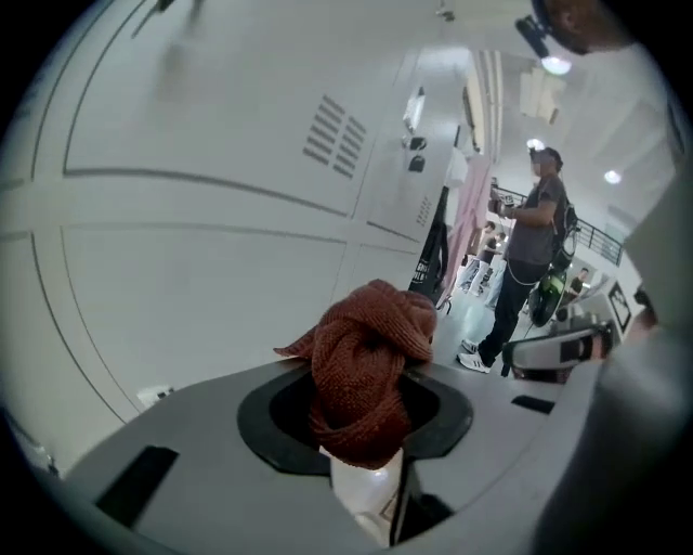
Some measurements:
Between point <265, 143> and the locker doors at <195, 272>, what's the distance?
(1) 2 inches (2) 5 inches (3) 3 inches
(2)
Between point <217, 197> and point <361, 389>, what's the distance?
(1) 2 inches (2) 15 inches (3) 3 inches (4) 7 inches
(4)
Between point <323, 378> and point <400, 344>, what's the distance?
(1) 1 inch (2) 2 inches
(2)
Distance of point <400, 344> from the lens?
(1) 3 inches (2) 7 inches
(1)
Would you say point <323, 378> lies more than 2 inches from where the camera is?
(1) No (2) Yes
(2)
